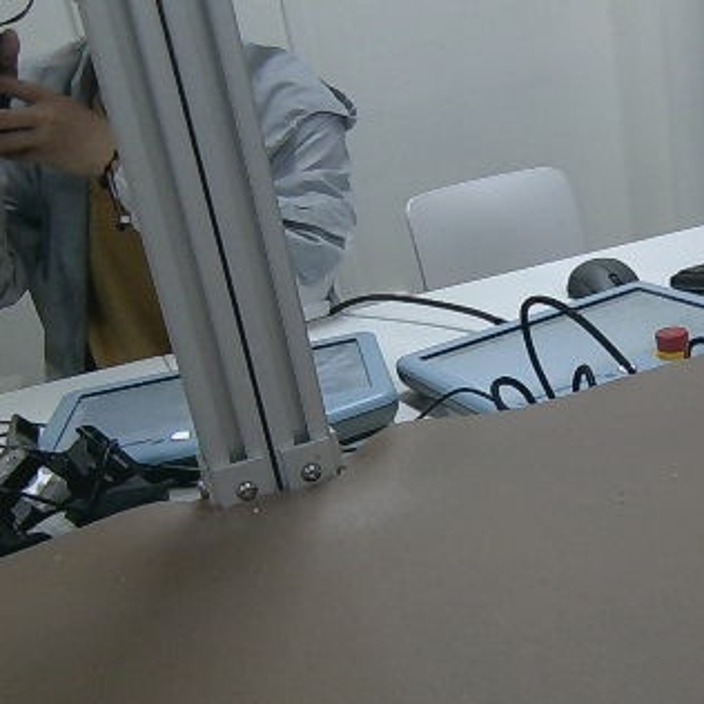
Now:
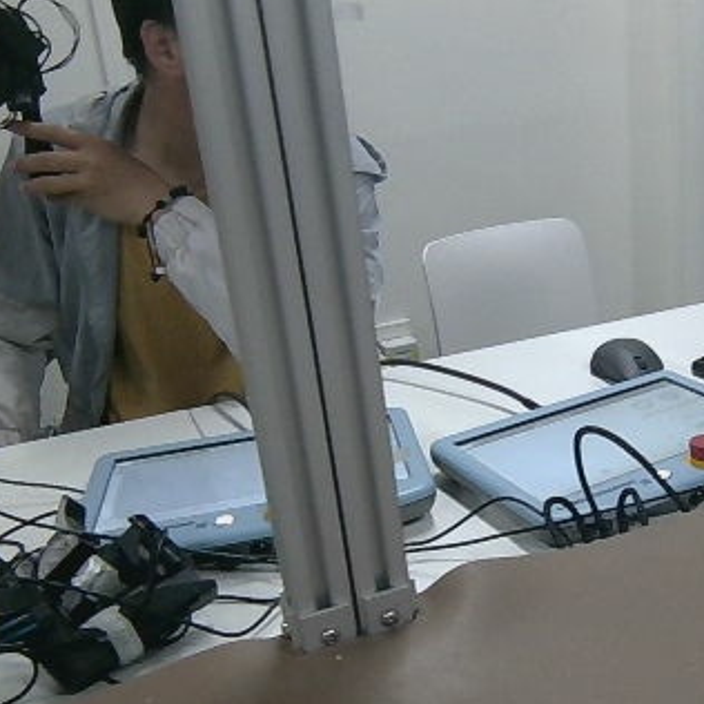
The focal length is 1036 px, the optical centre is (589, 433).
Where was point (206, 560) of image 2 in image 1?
[163, 475]
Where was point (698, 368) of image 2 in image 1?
[677, 282]
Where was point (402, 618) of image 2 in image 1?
[324, 472]
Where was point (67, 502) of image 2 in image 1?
[18, 420]
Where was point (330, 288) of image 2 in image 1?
[212, 110]
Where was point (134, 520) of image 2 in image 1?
[82, 430]
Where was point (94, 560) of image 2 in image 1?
[43, 471]
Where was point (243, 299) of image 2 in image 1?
[120, 123]
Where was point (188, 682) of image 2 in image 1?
[101, 541]
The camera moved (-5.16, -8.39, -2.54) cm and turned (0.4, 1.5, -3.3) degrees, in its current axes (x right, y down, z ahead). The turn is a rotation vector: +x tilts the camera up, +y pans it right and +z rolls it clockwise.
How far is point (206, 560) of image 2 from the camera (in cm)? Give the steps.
Match in image 1: (163, 475)
Lens distortion: small
Corrected for the turn = (163, 475) rotated by (-0.4, -1.5, 3.3) degrees = (129, 457)
Shift in y = 457 - 560 = -103 px
Pixels from centre = 457 - 433 = 24 px
Depth = (focal length * move down - pixels from centre * move ahead) / shift = (1036 * (-8.39) - 24 * (-2.54)) / (-103) = (-8692.04 - (-60.96)) / (-103) = -8631.08 / (-103) = 83.8 cm
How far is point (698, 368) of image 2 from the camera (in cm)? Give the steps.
Match in image 1: (677, 282)
Lens distortion: small
Corrected for the turn = (677, 282) rotated by (-0.4, -1.5, 3.3) degrees = (658, 294)
Shift in y = 294 - 368 = -74 px
Pixels from centre = 294 - 433 = -139 px
Depth = (focal length * move down - pixels from centre * move ahead) / shift = (1036 * (-8.39) - (-139) * (-2.54)) / (-74) = (-8692.04 - 353.06) / (-74) = -9045.1 / (-74) = 122.2 cm
